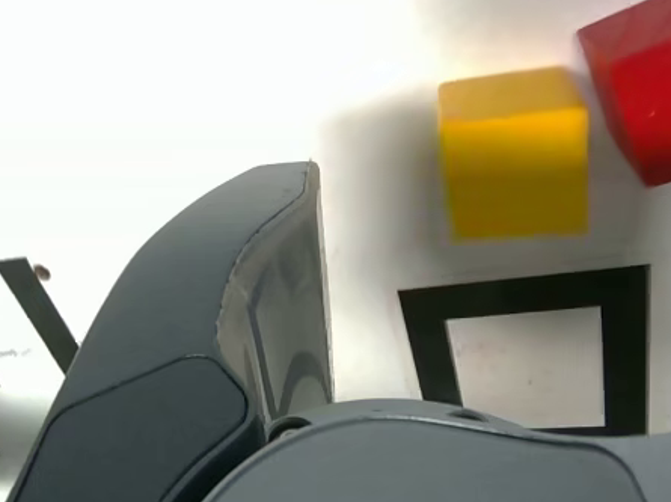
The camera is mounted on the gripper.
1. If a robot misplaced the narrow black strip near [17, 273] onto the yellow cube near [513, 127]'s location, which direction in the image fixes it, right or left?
left
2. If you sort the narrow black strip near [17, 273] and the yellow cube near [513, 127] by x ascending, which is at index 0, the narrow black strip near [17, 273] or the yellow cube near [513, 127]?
the narrow black strip
